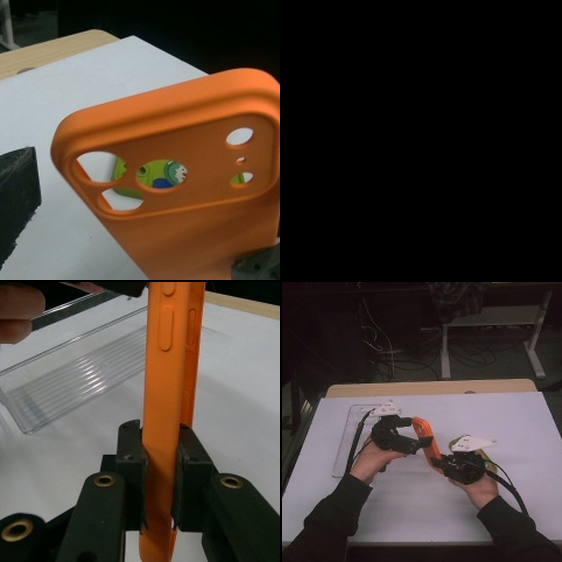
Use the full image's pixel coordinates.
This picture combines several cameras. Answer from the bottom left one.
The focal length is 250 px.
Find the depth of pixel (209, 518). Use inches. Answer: 2.8 inches.
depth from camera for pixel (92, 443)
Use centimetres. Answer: 23.7 centimetres.
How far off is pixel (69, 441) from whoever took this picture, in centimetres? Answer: 24.3 centimetres.
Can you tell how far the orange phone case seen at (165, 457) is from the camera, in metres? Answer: 0.083 metres.
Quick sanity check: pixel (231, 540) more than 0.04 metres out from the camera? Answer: Yes.
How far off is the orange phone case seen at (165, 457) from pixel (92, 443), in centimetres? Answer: 16.3 centimetres.
